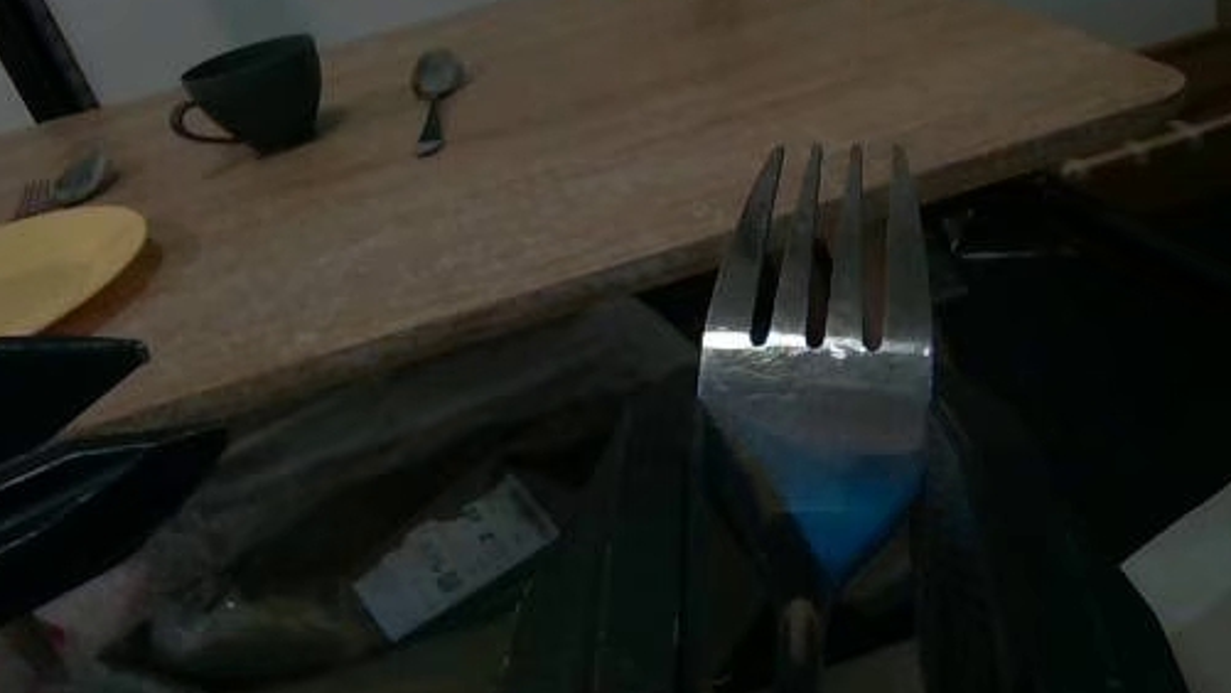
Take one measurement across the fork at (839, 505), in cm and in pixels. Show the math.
True span ≈ 1.8 cm
Edges: (721, 505), (907, 505)
Span in pixels = 907 - 721 = 186 px
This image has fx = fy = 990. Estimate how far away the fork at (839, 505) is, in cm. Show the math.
Depth = focal length · true span / span in pixels = 990 · 1.8 / 186 = 9.6 cm
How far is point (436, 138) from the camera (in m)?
0.61
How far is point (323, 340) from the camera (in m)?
0.41
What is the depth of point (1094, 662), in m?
0.07
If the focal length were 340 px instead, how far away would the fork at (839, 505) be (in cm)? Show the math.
Depth = focal length · true span / span in pixels = 340 · 1.8 / 186 = 3.3 cm
